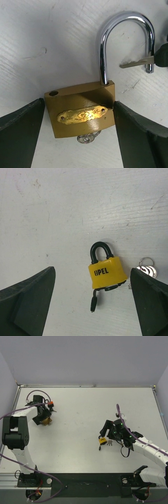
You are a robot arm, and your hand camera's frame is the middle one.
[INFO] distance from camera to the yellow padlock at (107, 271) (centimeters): 20
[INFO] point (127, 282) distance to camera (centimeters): 22
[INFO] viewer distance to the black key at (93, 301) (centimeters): 23
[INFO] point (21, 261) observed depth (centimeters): 32
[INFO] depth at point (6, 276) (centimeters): 35
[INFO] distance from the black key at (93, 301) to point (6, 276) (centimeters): 23
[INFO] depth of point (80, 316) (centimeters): 26
